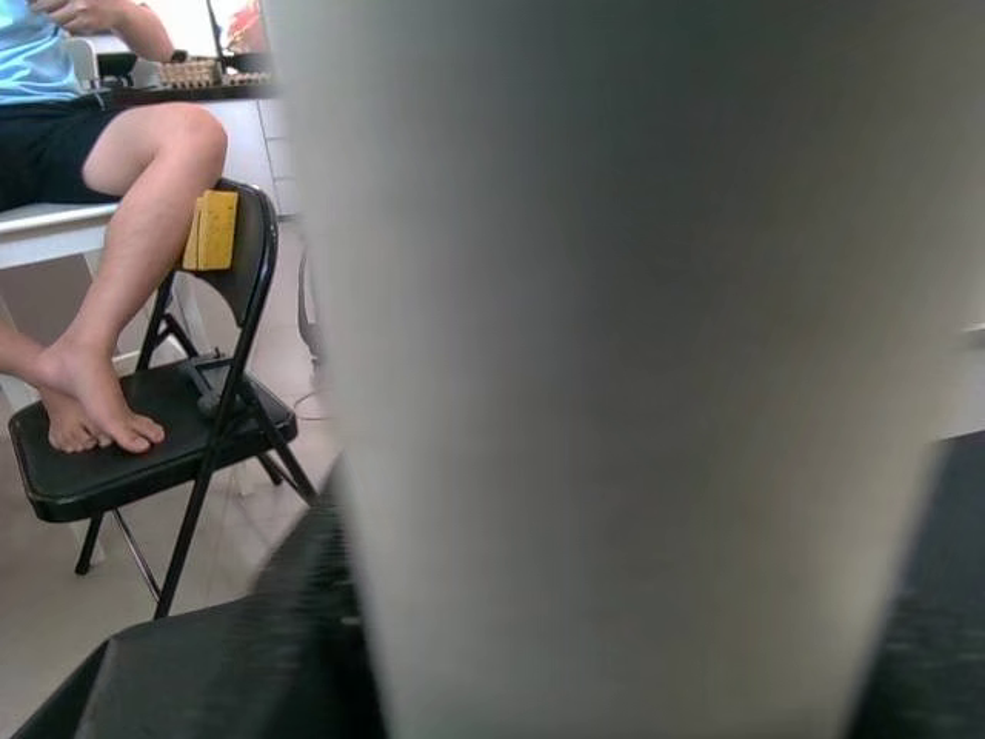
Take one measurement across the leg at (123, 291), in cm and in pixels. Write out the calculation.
Real size: about 45.8 cm
Opposite edges: (95, 421), (165, 105)
Size in pixels = sqrt((165 - 95)^2 + (421 - 105)^2) = 324 px
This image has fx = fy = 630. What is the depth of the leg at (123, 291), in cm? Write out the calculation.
Depth = focal length * real size / size in pixels = 630 * 45.8 / 324 = 89.1 cm
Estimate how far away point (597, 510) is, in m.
0.061
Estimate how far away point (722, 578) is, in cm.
6.3
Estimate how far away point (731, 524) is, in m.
0.061
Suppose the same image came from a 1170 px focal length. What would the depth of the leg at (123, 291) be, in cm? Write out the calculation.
Depth = focal length * real size / size in pixels = 1170 * 45.8 / 324 = 165.4 cm
